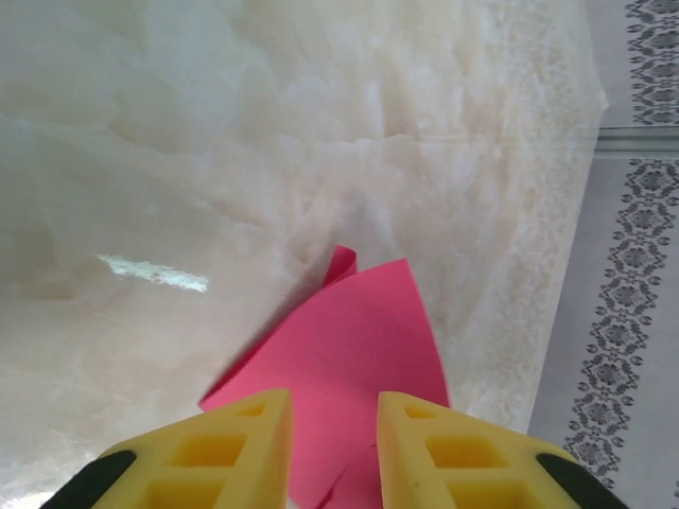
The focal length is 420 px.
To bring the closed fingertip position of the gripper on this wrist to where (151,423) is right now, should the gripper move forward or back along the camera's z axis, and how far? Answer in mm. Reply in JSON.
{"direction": "forward", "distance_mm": 35}

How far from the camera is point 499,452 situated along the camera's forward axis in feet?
0.21

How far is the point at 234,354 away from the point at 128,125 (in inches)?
3.27

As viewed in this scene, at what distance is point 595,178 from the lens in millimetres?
663

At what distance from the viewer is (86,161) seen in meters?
0.10

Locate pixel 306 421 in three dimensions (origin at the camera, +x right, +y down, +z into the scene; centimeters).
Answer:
(-1.1, 6.9, 17.7)

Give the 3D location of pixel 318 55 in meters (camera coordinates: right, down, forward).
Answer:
(-0.005, -0.076, 0.156)

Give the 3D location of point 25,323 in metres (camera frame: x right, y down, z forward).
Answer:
(-0.073, 0.016, 0.099)

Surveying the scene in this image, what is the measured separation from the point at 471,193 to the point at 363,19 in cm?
15.2

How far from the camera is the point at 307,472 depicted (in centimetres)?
18.3

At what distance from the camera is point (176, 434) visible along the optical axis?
2.73 inches

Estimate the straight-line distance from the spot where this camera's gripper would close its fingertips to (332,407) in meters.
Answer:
0.10

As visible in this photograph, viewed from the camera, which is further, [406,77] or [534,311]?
[534,311]

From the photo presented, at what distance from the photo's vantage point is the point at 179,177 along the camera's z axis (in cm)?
12.2

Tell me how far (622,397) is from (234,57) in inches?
27.62

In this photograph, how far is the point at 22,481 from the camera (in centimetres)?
10.4

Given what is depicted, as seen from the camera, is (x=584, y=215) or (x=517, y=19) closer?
(x=517, y=19)

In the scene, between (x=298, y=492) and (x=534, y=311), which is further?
(x=534, y=311)

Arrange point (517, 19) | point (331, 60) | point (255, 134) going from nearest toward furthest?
point (255, 134) < point (331, 60) < point (517, 19)

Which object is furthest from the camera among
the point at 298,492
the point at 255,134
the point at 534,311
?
the point at 534,311

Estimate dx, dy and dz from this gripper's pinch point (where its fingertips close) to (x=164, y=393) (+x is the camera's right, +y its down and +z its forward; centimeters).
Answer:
(-5.4, 0.9, 3.8)

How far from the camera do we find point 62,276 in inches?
4.06

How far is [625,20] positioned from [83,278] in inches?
21.79

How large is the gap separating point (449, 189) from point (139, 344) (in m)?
0.20

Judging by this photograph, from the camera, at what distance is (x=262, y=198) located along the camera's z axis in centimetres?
14.8

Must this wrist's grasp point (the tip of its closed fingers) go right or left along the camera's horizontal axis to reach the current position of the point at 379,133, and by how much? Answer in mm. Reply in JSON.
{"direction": "right", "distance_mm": 21}

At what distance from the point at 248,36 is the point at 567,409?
0.70 metres
